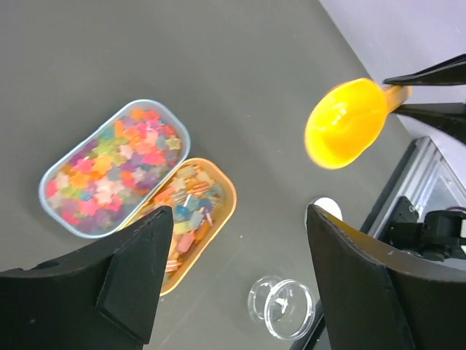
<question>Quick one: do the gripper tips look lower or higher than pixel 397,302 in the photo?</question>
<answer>The gripper tips are higher in the photo.</answer>
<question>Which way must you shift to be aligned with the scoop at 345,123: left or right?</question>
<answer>Pretty sure it's right.</answer>
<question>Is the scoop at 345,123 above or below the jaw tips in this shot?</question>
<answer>In the shot, the scoop at 345,123 is above the jaw tips.</answer>
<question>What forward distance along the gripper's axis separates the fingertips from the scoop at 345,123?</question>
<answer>122 mm.</answer>
